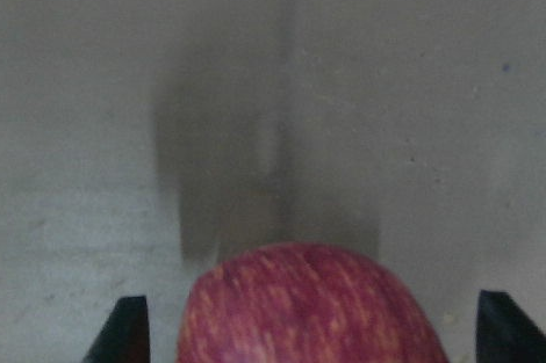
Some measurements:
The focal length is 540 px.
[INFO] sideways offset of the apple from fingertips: left by 6 millimetres
